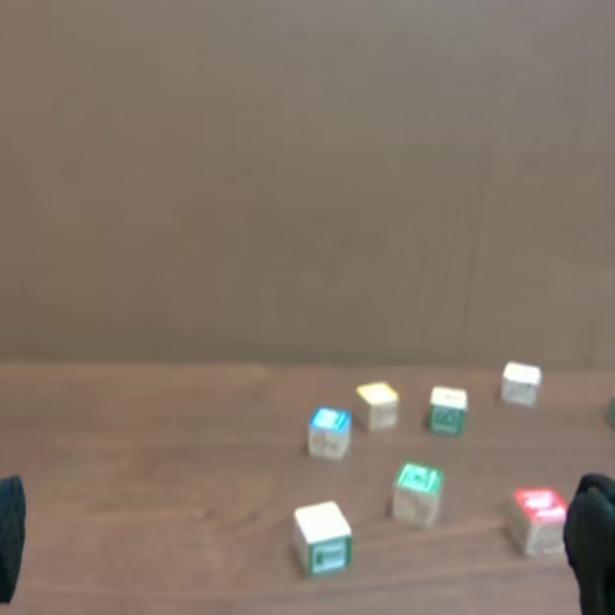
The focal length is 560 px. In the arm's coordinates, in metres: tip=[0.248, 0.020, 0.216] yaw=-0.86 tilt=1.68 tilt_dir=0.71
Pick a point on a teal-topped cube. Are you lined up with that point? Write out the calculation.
Teal-topped cube: at (417, 489)
Spot straight below the gripper: below the picture
Offset right in the picture ≈ 0.107 m
Offset up in the picture ≈ 0.253 m
Picture right, in the arm's axes = (cos(yaw), sin(yaw)) = (cos(-0.86), sin(-0.86)) = (0.652, -0.758)
Picture up, in the arm's axes = (-sin(yaw), cos(yaw)) = (0.758, 0.652)
Move = offset right × picture right + offset up × picture up = 0.107 × (0.652, -0.758) + 0.253 × (0.758, 0.652) = (0.262, 0.084) m
New position = tip + move = (0.248, 0.020) + (0.262, 0.084) = (0.510, 0.104) m
Distance to move = √(0.262² + 0.084²) = 0.275 m
Lined up (within 0.02 m)? 0.275 ≥ 0.02, so no
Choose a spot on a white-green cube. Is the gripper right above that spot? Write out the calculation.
White-green cube: at (320, 537)
Spot straight below the gripper: below the picture
Offset right in the picture ≈ 0.034 m
Offset up in the picture ≈ 0.210 m
Picture right, in the arm's axes = (cos(yaw), sin(yaw)) = (cos(-0.86), sin(-0.86)) = (0.652, -0.758)
Picture up, in the arm's axes = (-sin(yaw), cos(yaw)) = (0.758, 0.652)
Move = offset right × picture right + offset up × picture up = 0.034 × (0.652, -0.758) + 0.210 × (0.758, 0.652) = (0.181, 0.111) m
New position = tip + move = (0.248, 0.020) + (0.181, 0.111) = (0.429, 0.131) m
Distance to move = √(0.181² + 0.111²) = 0.212 m
Lined up (within 0.02 m)? 0.212 ≥ 0.02, so no
